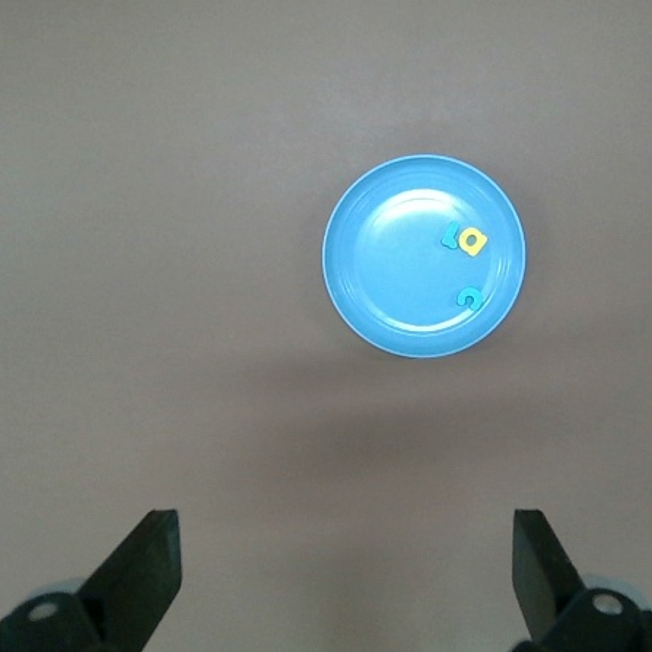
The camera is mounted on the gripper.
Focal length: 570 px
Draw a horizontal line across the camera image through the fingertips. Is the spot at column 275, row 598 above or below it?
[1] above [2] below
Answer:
2
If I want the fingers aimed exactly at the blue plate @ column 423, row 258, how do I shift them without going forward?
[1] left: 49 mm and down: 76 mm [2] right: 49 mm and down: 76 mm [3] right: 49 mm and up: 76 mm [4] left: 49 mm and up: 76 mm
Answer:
3
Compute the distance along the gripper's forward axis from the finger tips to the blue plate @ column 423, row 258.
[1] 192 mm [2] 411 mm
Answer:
2
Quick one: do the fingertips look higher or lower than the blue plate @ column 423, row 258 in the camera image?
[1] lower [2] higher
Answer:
1
